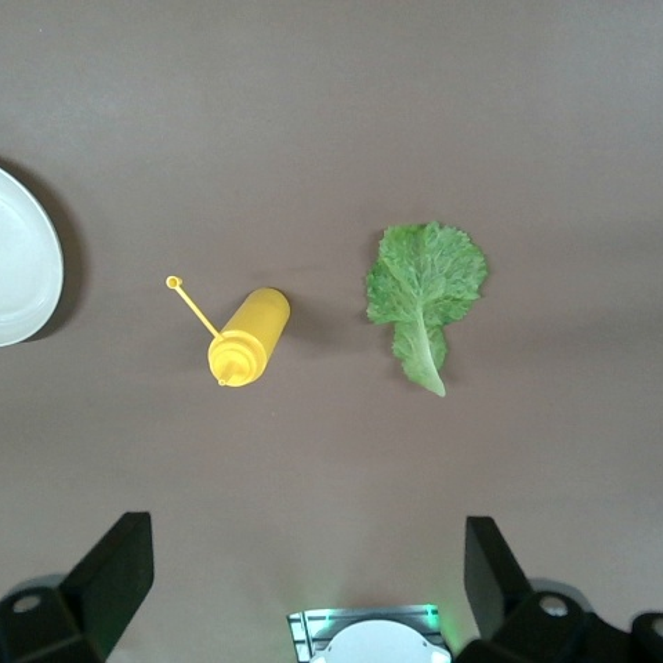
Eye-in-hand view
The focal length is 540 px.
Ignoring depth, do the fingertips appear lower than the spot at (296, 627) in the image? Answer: no
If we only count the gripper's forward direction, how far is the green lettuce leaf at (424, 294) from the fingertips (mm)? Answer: 368 mm
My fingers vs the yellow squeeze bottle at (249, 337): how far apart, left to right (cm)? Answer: 7 cm left
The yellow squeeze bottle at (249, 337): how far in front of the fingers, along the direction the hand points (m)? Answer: 0.27 m
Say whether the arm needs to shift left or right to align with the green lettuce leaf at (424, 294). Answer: right
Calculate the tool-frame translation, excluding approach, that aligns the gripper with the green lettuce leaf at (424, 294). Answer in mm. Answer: 88 mm right and 56 mm up
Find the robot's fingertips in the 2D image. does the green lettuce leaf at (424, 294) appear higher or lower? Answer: higher
